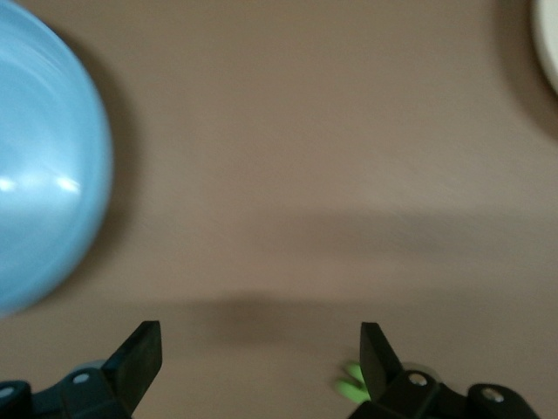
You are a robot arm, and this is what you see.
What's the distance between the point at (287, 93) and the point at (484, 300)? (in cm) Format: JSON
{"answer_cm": 20.4}
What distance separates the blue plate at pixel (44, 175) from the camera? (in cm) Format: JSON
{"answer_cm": 21.6}
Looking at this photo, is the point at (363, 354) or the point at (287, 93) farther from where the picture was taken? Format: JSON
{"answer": "point at (287, 93)"}
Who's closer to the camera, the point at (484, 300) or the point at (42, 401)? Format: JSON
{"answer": "point at (42, 401)"}
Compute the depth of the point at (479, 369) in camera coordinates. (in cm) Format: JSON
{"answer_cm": 24.3}
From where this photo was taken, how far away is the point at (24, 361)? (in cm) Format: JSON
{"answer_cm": 22.4}
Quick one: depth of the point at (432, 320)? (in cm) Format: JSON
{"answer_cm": 24.1}
